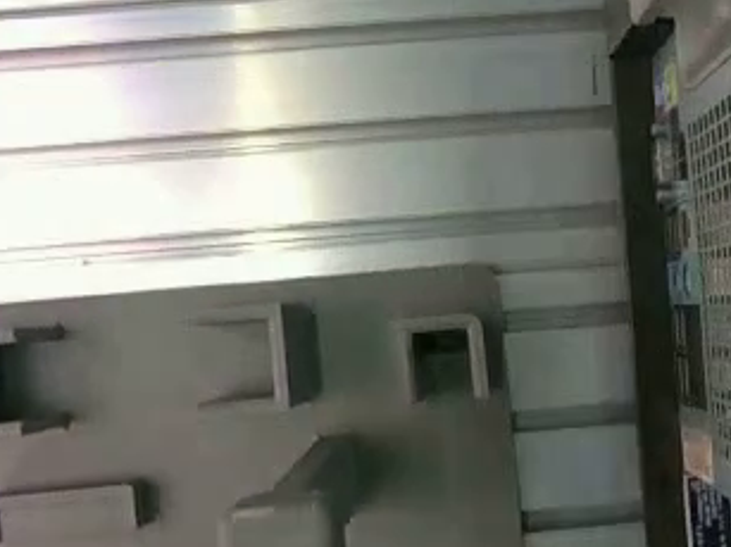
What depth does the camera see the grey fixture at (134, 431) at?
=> about 37.2 centimetres
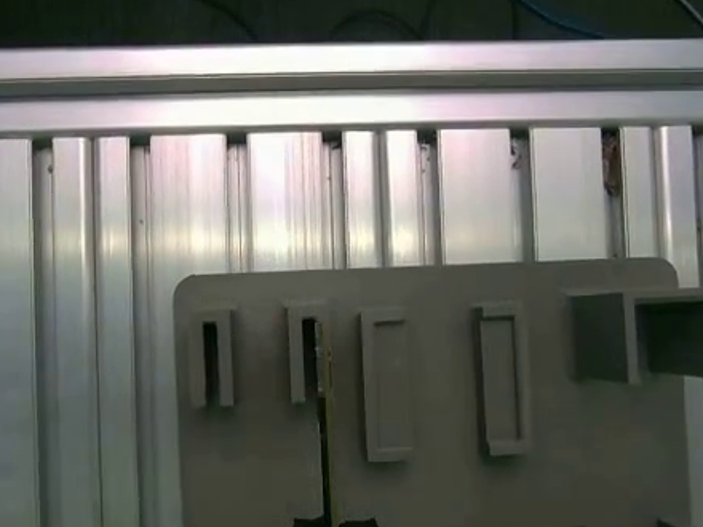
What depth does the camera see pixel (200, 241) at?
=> about 25.7 centimetres
